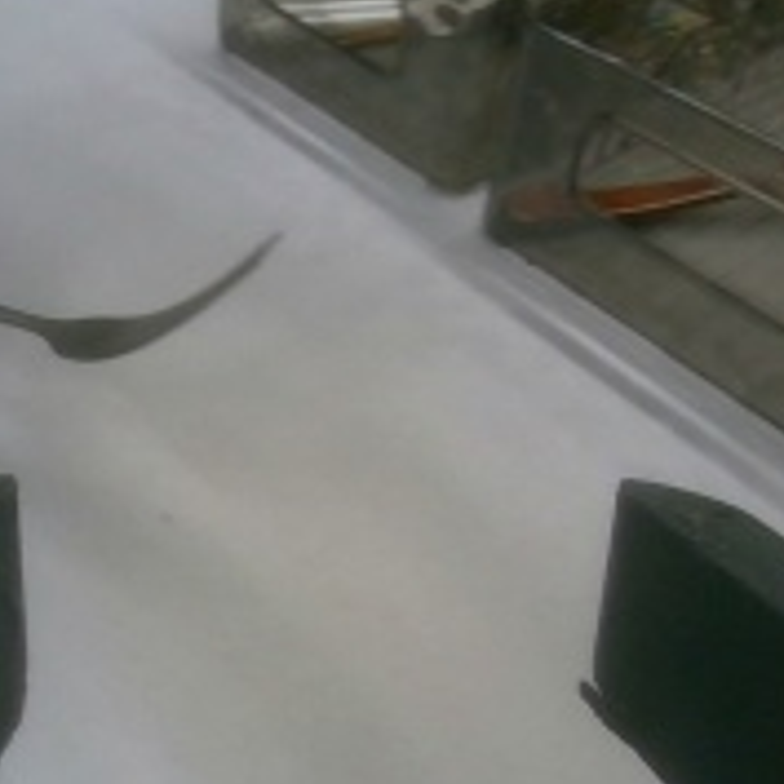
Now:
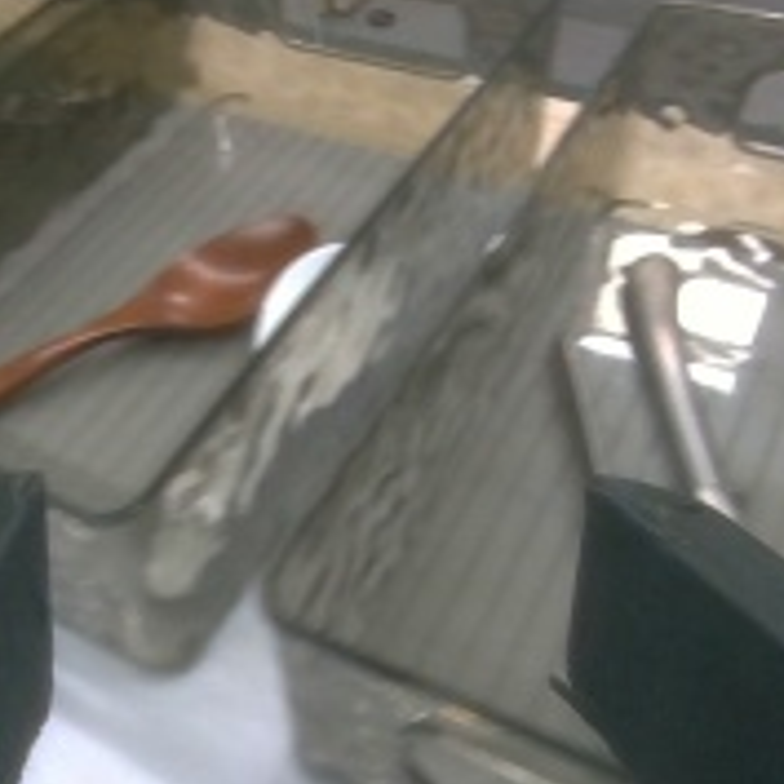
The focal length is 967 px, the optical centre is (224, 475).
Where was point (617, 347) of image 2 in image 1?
out of view
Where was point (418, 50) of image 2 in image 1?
out of view
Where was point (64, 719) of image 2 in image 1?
[745, 486]
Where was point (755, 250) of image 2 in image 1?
out of view
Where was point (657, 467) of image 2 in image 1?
out of view
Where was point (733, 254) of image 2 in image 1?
out of view
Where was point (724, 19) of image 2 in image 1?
out of view
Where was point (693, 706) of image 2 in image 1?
on the gripper
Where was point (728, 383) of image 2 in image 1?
out of view
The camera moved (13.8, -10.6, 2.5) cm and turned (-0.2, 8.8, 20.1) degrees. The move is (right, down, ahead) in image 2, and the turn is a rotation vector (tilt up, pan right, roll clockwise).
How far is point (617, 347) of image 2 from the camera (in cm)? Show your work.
In image 1: out of view, so can't triangulate
Estimated depth ≈ 31.7 cm
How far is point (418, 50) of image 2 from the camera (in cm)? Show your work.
In image 1: out of view, so can't triangulate
Estimated depth ≈ 37.3 cm
